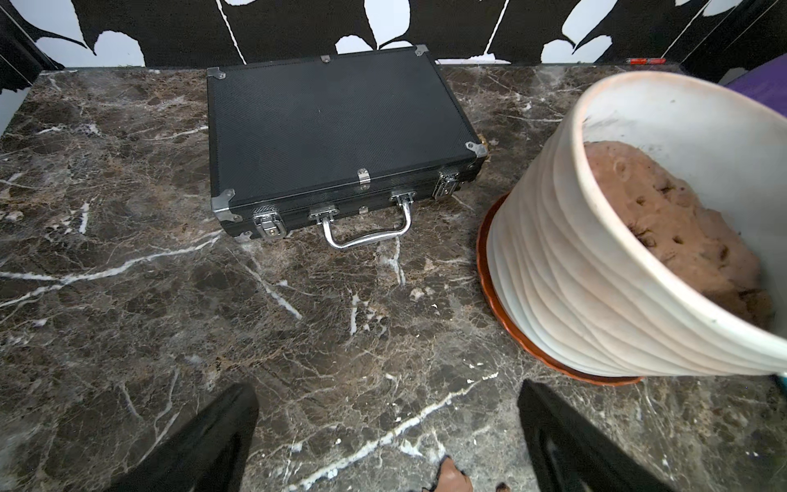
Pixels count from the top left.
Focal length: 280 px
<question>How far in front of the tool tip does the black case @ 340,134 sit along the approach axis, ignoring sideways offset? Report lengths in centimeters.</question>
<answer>26.5 centimeters</answer>
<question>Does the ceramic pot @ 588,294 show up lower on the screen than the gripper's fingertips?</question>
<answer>no</answer>
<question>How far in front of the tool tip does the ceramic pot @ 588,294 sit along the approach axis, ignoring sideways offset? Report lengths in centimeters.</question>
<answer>7.2 centimeters</answer>
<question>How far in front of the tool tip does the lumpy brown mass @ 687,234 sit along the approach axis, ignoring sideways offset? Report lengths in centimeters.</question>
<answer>13.4 centimeters</answer>
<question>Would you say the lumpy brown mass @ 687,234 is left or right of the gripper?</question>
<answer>right</answer>
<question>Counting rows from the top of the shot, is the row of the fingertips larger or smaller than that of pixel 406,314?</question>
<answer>larger</answer>
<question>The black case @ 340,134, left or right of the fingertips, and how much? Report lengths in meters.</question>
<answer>left: 0.052 meters</answer>
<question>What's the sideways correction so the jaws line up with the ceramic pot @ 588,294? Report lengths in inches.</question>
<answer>right: 4.8 inches</answer>
